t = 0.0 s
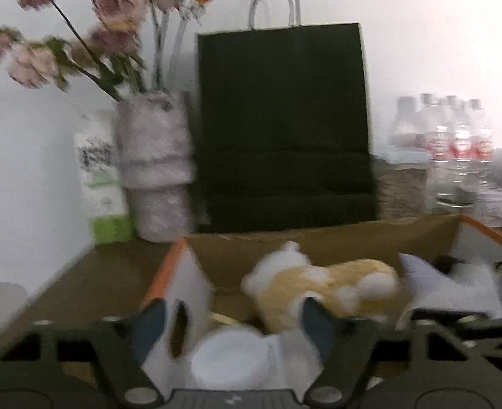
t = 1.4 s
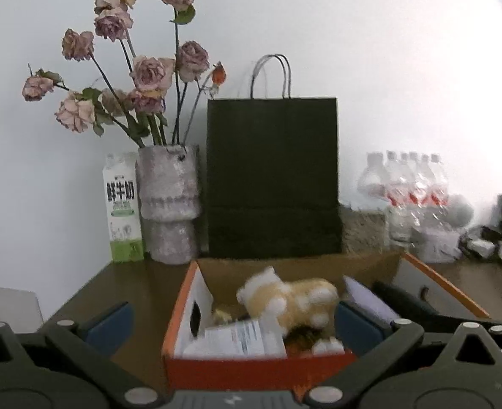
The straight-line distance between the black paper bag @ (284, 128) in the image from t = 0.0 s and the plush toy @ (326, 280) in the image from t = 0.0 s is 29.3 centimetres.
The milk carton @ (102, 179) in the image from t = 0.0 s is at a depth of 50.1 centimetres.
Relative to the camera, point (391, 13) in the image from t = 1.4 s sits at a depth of 63.6 centimetres.
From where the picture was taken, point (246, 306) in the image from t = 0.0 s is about 30.9 centimetres away.
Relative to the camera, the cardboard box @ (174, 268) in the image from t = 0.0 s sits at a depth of 26.1 centimetres.
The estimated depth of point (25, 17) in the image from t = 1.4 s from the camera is 62.8 centimetres.
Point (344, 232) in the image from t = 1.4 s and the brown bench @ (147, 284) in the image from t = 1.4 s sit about 39.4 centimetres from each other.
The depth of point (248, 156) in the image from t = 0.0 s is 46.7 centimetres.
